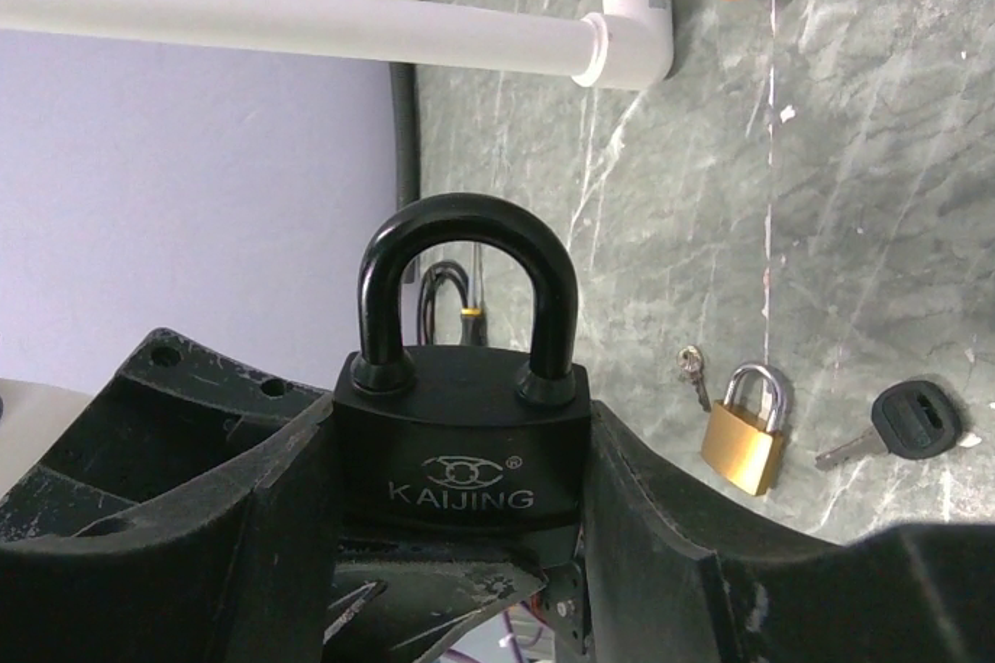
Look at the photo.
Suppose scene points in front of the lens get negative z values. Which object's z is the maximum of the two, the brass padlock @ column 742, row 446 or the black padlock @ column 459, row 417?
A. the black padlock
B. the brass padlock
A
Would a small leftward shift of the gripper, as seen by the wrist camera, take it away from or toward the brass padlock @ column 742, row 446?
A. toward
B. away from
B
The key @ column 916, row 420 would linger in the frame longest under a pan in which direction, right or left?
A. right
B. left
A
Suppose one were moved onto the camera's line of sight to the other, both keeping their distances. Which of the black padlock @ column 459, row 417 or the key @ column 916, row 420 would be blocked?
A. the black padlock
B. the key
B
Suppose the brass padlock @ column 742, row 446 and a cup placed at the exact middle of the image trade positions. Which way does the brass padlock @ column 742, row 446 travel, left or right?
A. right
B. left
B
